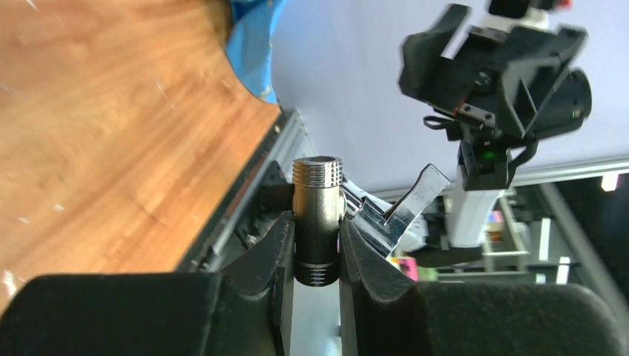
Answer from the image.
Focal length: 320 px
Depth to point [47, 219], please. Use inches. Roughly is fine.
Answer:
10
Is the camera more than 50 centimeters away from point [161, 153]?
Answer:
No
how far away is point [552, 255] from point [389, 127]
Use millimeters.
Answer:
4559
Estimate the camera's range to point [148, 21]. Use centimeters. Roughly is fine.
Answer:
40
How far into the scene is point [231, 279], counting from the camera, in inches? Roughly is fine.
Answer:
3
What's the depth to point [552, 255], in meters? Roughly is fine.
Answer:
4.15
